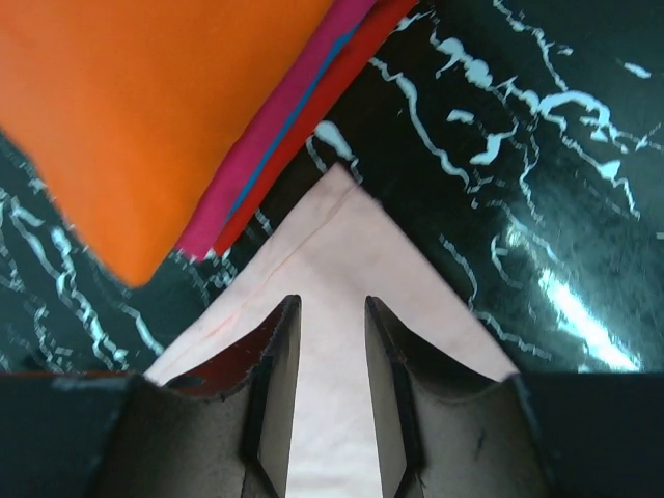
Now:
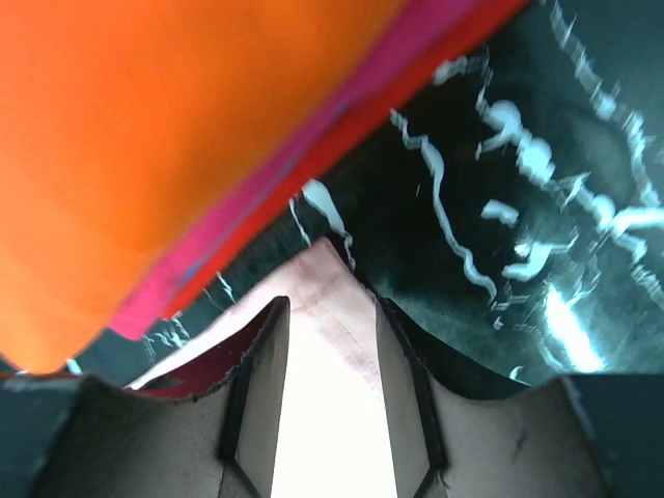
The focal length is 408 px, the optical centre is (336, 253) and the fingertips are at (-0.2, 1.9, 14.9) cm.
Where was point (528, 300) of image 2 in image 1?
[493, 180]
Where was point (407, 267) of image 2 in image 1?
[400, 174]
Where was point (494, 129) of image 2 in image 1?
[446, 54]
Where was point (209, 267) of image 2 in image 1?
[248, 203]
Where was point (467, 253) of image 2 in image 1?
[443, 153]
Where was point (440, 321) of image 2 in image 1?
[431, 213]
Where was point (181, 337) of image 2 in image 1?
[230, 275]
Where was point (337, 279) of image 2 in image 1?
[348, 192]
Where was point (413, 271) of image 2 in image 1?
[405, 177]
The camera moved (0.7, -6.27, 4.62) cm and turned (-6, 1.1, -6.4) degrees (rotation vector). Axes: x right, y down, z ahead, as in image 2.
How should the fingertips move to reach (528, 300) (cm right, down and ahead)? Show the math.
Same point in image 1: (493, 180)
Lens distortion: small
Corrected for the turn = (493, 180) rotated by (6, -1.1, 6.4) degrees = (497, 154)
Shift in y = 154 - 300 = -146 px
Pixels from centre = 154 - 253 = -99 px
Depth = (focal length * move down - pixels from centre * move ahead) / shift = (408 * (-6.27) - (-99) * 4.62) / (-146) = (-2558.16 - (-457.38)) / (-146) = -2100.78 / (-146) = 14.4 cm
Right of the camera = (x - centre x) * depth / focal length = (528 - 336) * 14.4 / 408 = 6.8 cm
Down from the camera = (y - centre y) * depth / focal length = (300 - 253) * 14.4 / 408 = 1.7 cm
Offset = (right, down, depth) - fingertips = (6.8, 1.7, 14.4) - (-0.2, 1.9, 14.9) = (7.0, -0.2, -0.5) cm
Between the fingers? no
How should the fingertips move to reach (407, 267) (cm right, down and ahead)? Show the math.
Same point in image 1: (400, 174)
Lens distortion: small
Corrected for the turn = (400, 174) rotated by (6, -1.1, 6.4) degrees = (405, 136)
Shift in y = 136 - 267 = -131 px
Pixels from centre = 136 - 253 = -117 px
Depth = (focal length * move down - pixels from centre * move ahead) / shift = (408 * (-6.27) - (-117) * 4.62) / (-131) = (-2558.16 - (-540.54)) / (-131) = -2017.62 / (-131) = 15.4 cm
Right of the camera = (x - centre x) * depth / focal length = (407 - 336) * 15.4 / 408 = 2.7 cm
Down from the camera = (y - centre y) * depth / focal length = (267 - 253) * 15.4 / 408 = 0.5 cm
Offset = (right, down, depth) - fingertips = (2.7, 0.5, 15.4) - (-0.2, 1.9, 14.9) = (2.9, -1.4, 0.5) cm
Between the fingers? maybe
